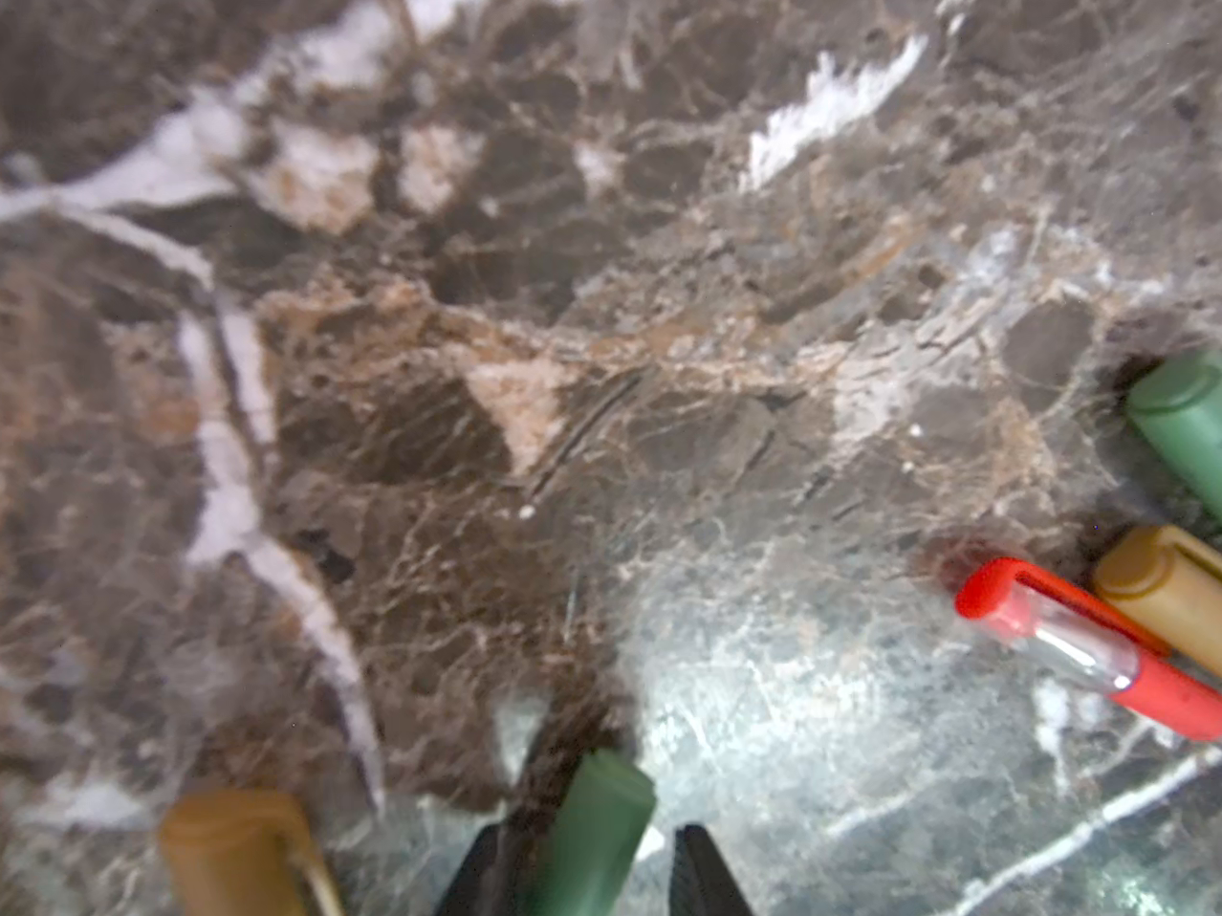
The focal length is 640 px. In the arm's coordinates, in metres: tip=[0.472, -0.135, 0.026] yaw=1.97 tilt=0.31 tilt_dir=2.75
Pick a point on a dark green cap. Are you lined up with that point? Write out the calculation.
Dark green cap: pixel (581, 876)
Going straight down, the gripper lands at: (594, 856)
Offset right in the picture ≈ -0.003 m
Offset up in the picture ≈ -0.001 m
Picture right, in the arm's axes = (cos(yaw), sin(yaw)) = (cos(1.97), sin(1.97)) = (-0.389, 0.921)
Picture up, in the arm's axes = (-sin(yaw), cos(yaw)) = (-0.921, -0.389)
Move = offset right × picture right + offset up × picture up = -0.003 × (-0.389, 0.921) + (-0.001) × (-0.921, -0.389) = (0.002, -0.002) m
New position = tip + move = (0.472, -0.135) + (0.002, -0.002) = (0.474, -0.137) m
Length of the move = √(0.002² + (-0.002)²) = 0.003 m
Lined up (within 0.02 m)? 0.003 < 0.02, so yes
